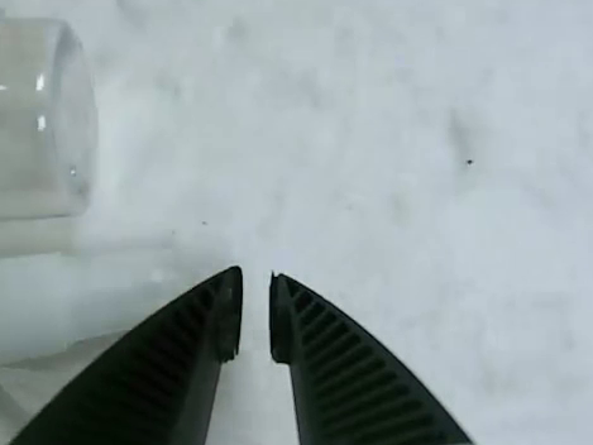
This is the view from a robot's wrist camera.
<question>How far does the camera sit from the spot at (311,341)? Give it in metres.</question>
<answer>I'd estimate 0.114 m.</answer>
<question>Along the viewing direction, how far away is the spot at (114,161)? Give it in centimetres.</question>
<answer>It's about 17.1 cm away.</answer>
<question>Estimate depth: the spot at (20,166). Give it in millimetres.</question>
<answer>The spot at (20,166) sits about 157 mm away.</answer>
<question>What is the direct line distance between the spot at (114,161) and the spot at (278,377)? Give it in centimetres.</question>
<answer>8.1 cm or so.</answer>
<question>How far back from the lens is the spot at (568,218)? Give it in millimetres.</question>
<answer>188 mm.</answer>
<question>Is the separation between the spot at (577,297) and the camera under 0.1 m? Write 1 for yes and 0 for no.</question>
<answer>0</answer>
